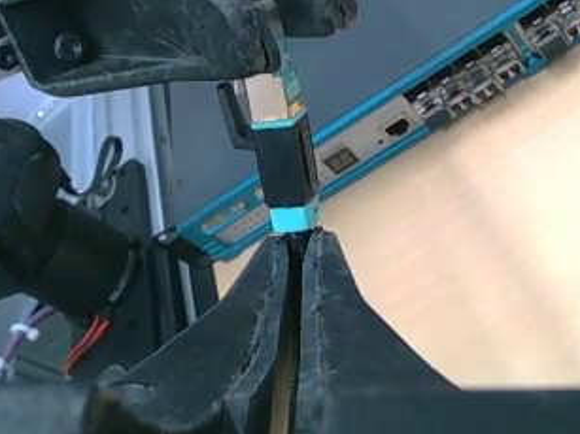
Prompt: What's the camera's distance to the point at (535, 131) in inches? Reply in plain English.
Response: 13.7 in.

Prompt: Tell me the distance from the viewpoint to the point at (469, 346). [inches] Reply in plain English.
Response: Looks like 12.5 in.

Prompt: Nearer to camera: the point at (403, 133), or the point at (501, 238)? Reply in plain English.
Response: The point at (501, 238) is nearer the lens.

Prompt: depth of the point at (458, 66)
[inches] Reply in plain English.
Response: Somewhere near 14.0 in.

Prompt: Could you work out the distance between the point at (562, 72) and the point at (469, 346) in inches? Reply in plain English.
Response: Approximately 5.5 in.

